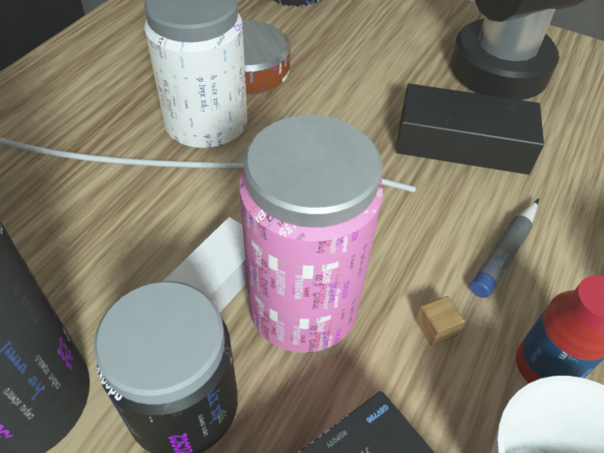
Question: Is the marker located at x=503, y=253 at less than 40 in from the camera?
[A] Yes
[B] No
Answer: A

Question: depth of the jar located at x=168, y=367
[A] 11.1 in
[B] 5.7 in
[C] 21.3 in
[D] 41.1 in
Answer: A

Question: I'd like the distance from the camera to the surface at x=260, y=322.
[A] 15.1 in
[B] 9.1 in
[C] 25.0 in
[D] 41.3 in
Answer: A

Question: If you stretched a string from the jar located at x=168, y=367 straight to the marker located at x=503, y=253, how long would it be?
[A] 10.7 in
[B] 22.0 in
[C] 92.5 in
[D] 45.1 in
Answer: A

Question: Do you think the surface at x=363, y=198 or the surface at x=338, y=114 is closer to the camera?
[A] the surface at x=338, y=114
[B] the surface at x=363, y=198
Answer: B

